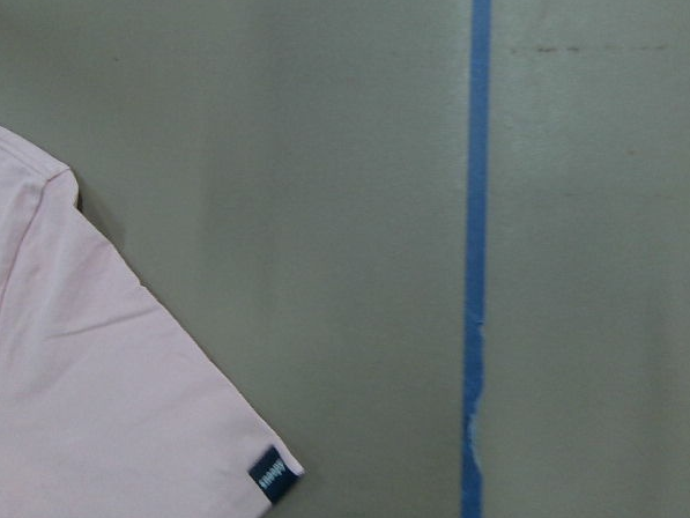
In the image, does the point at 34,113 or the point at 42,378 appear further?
the point at 34,113

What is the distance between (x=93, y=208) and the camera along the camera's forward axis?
0.281 meters

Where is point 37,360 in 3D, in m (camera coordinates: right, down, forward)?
(-0.155, 0.051, 0.270)

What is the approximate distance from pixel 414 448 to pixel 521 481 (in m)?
0.047

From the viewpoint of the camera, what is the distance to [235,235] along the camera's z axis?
26.7 centimetres

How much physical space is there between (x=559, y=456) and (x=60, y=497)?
232 millimetres

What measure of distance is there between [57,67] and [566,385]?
0.312 m

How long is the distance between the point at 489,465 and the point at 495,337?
2.18 inches

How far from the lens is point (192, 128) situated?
0.920 ft

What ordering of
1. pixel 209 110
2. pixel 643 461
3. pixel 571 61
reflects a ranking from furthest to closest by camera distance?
pixel 209 110
pixel 571 61
pixel 643 461

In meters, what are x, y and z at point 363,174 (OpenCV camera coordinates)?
(0.009, -0.042, 0.263)

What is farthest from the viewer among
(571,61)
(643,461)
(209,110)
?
(209,110)

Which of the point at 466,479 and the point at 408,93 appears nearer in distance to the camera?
the point at 466,479

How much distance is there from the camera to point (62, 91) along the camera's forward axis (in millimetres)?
296

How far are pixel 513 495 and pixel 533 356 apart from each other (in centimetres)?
6.0

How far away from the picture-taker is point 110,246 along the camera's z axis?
0.276 meters

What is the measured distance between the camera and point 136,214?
10.89 inches

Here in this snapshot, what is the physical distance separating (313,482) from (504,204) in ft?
0.508

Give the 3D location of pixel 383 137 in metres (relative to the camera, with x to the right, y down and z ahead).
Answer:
(0.019, -0.061, 0.264)

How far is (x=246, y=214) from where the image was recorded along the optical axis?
268 millimetres

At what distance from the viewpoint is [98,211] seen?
0.919 ft

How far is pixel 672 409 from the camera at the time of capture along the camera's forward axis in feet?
0.743

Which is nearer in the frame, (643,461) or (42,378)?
(643,461)
